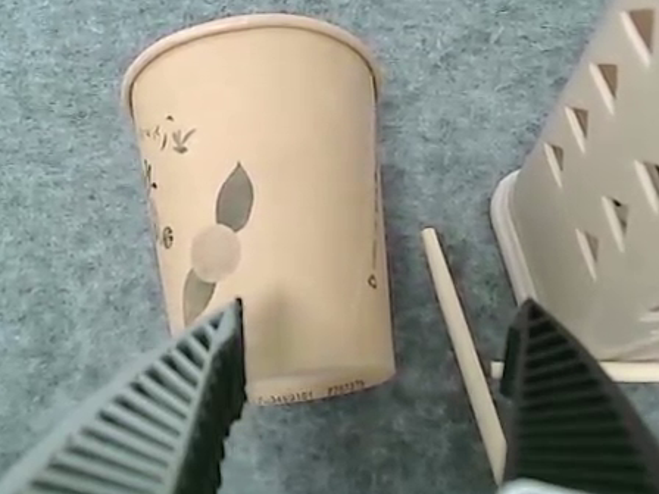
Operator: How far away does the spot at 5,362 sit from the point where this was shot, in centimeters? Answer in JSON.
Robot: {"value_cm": 20.1}
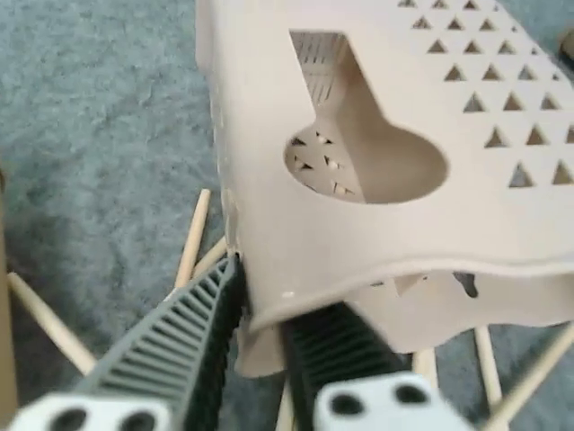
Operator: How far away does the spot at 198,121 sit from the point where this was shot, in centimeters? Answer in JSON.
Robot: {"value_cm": 21.3}
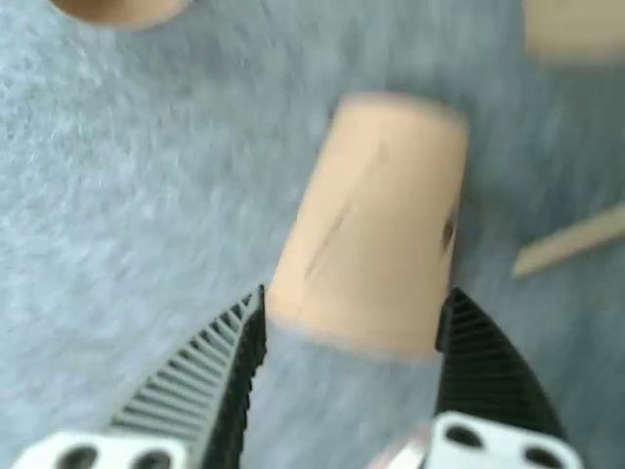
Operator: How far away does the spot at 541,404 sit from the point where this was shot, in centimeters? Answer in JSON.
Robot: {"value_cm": 8.5}
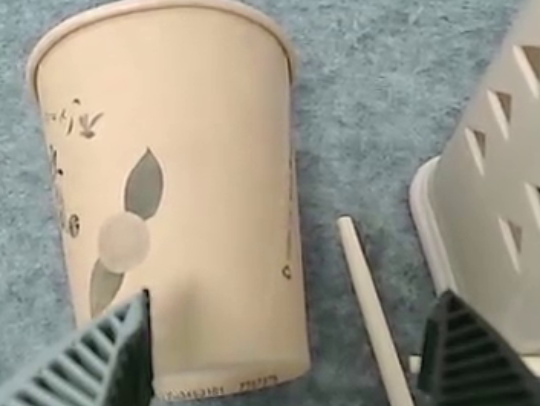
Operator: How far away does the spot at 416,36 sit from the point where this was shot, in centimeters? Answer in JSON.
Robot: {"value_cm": 24.8}
